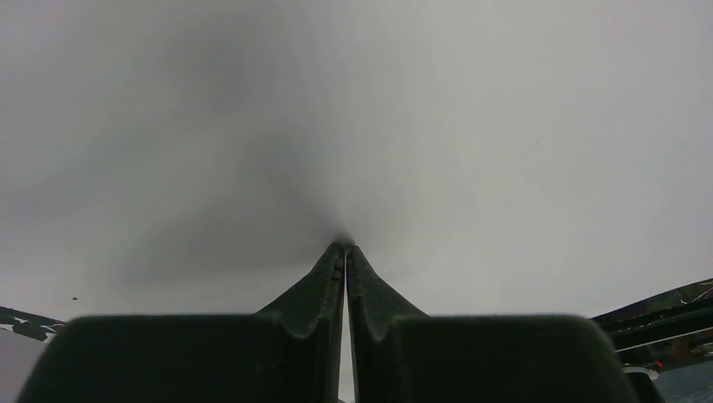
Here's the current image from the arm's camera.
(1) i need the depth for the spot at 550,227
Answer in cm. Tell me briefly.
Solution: From the viewpoint of this photo, the spot at 550,227 is 15.6cm away.
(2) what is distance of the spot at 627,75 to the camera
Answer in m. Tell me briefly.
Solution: From where the picture was taken, the spot at 627,75 is about 0.107m away.
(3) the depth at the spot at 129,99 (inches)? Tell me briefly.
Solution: In this image, the depth of the spot at 129,99 is roughly 3.9in.
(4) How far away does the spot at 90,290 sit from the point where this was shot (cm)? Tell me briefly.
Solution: Looking through the camera, the spot at 90,290 is about 15.9cm away.
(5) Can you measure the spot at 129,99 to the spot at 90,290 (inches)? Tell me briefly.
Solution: Straight-line distance, the spot at 129,99 to the spot at 90,290: 4.1in.
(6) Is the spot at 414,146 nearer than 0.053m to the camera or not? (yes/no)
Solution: No.
